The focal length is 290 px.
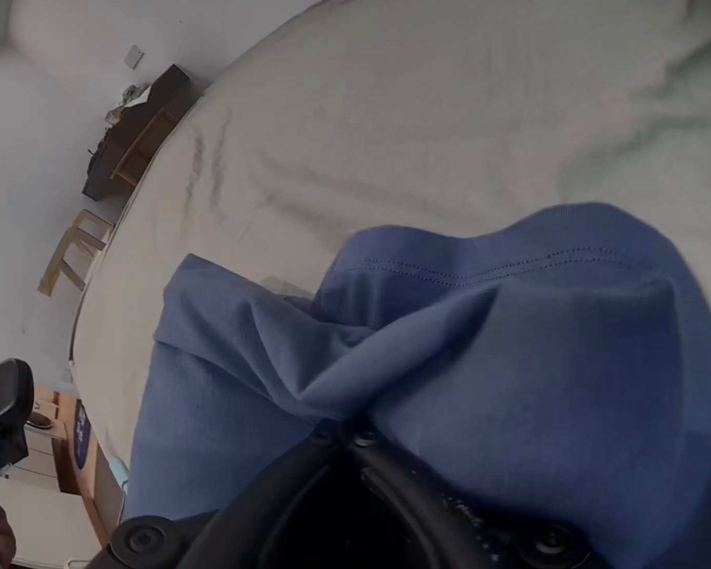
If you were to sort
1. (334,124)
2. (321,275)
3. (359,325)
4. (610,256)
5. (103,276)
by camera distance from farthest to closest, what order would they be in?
(103,276), (334,124), (321,275), (359,325), (610,256)

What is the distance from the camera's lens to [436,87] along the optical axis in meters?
0.17

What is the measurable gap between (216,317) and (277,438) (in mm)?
66

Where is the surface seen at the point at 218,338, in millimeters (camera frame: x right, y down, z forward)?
(-67, 26, 132)

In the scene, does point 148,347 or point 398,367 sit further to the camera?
point 148,347

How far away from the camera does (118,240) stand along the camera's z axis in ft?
1.95

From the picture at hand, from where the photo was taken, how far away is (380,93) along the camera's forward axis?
0.673 ft

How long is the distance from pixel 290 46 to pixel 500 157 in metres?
0.65

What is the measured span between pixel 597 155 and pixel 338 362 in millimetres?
149

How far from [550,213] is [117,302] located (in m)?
0.53

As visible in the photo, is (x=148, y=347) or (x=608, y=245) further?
(x=148, y=347)

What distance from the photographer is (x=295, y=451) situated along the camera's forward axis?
7.8cm

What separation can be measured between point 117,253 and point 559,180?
0.75m

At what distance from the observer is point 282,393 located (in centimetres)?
11.3

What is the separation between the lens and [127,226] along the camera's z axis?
0.57m

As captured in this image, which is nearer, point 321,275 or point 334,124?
point 321,275

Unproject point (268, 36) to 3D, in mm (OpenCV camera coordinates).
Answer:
(-383, -1105, 965)

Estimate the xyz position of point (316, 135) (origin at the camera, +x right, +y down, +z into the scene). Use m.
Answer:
(-0.032, -0.122, 0.221)

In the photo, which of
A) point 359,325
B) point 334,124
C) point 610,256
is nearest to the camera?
point 610,256

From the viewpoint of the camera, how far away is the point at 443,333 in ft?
0.32

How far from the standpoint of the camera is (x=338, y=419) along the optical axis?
0.337ft

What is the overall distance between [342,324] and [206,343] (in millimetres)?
70

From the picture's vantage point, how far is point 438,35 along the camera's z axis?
0.700ft
